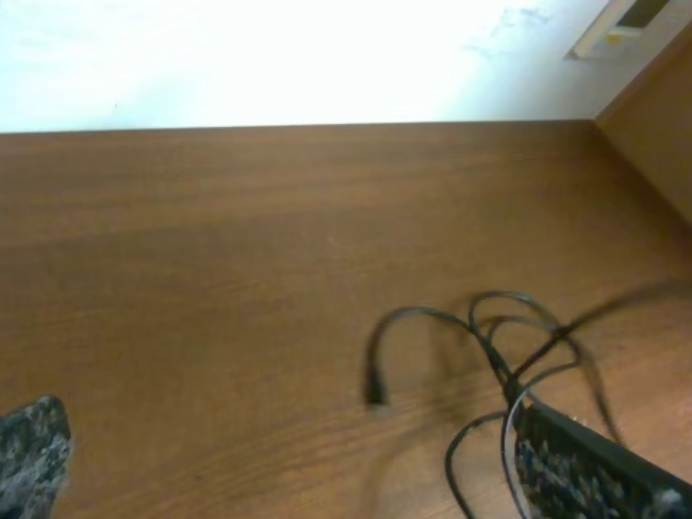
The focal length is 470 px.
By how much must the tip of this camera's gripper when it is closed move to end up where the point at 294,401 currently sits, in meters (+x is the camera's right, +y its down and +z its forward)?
(-0.037, 0.095, 0.327)

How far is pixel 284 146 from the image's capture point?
617mm

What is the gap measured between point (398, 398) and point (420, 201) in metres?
0.29

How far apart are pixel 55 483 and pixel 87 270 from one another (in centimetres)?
38.4

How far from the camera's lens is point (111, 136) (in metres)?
0.52

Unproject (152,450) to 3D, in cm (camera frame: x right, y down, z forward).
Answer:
(-15.3, 15.0, 35.4)

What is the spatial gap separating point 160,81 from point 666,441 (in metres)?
0.70

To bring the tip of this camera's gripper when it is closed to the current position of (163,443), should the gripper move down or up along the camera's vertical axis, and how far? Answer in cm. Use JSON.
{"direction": "down", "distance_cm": 11.3}

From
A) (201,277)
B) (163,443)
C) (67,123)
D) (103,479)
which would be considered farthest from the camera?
(67,123)

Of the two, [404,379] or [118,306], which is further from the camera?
[404,379]

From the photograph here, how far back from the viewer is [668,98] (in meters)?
0.90

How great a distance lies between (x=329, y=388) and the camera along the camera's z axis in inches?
17.41

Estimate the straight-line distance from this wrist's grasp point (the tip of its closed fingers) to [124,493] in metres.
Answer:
0.32

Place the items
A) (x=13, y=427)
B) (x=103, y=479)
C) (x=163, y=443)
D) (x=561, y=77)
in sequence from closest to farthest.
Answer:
(x=13, y=427)
(x=103, y=479)
(x=163, y=443)
(x=561, y=77)

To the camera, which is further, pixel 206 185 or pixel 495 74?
pixel 495 74

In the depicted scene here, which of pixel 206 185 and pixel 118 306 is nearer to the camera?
pixel 118 306

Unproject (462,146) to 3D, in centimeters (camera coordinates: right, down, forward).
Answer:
(18.4, -18.1, 76.8)

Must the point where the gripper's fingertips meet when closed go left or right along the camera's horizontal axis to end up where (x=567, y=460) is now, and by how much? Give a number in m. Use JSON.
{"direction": "right", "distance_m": 0.048}

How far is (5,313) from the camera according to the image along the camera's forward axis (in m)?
0.37

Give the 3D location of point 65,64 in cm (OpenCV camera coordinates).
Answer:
(-28.0, -19.6, 44.0)

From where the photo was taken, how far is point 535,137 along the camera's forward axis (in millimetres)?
871

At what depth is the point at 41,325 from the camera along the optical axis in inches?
14.72

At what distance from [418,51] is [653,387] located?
1.697ft

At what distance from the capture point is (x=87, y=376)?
1.199 ft

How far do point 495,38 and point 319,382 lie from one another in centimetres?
54.0

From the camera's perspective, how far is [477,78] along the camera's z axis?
73.5 centimetres

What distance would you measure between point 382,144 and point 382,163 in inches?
1.70
